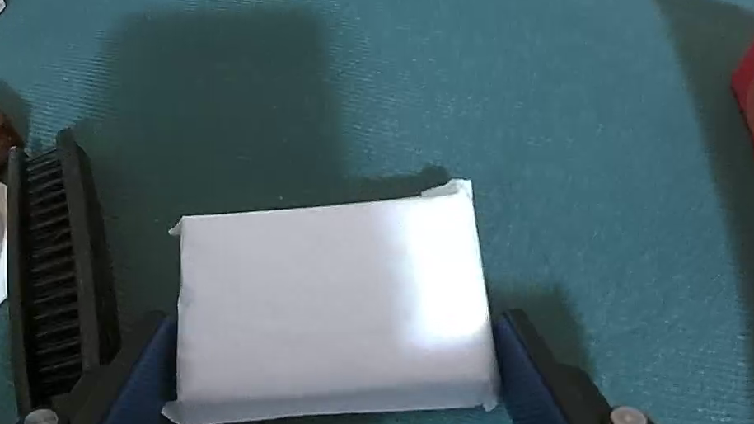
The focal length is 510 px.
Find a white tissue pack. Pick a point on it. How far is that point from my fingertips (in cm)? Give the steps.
Where the fingertips would meet: at (336, 323), depth ≈ 12.9 cm
White tissue pack: at (358, 307), depth ≈ 10.8 cm
Ahead = object depth - fingertip depth = 10.8 - 12.9 = -2.1 cm
Right of the fingertips ≈ 0.5 cm
Down from the fingertips ≈ -0.9 cm
Straight-line distance = √(ahead² + right² + down²) = √((-2.1)² + 0.5² + (-0.9)²) = 2.3 cm
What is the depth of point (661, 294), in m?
0.124
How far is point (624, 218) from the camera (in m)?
0.139
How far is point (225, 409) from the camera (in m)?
0.100
